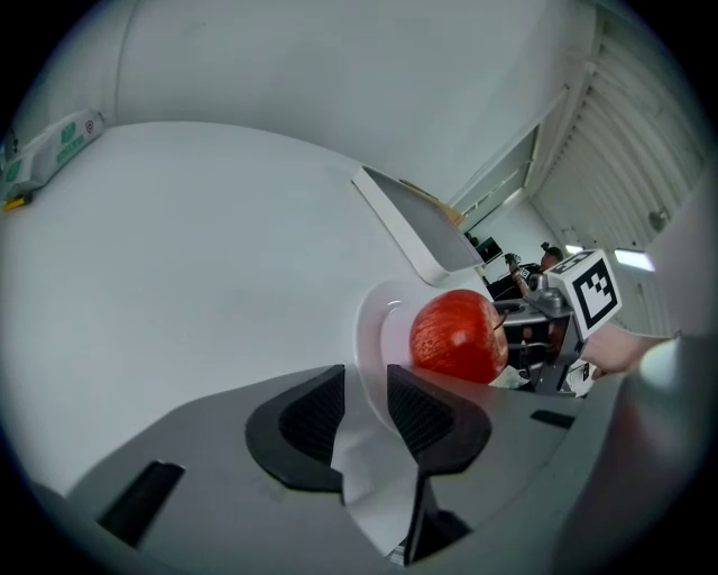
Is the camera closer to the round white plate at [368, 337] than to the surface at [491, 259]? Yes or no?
yes
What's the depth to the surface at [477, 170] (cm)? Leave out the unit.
110.2
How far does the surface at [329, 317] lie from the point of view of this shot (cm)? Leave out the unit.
12.5
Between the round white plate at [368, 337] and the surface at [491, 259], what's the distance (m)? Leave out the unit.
5.449
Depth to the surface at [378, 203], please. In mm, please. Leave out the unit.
258
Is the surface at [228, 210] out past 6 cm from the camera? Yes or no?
yes
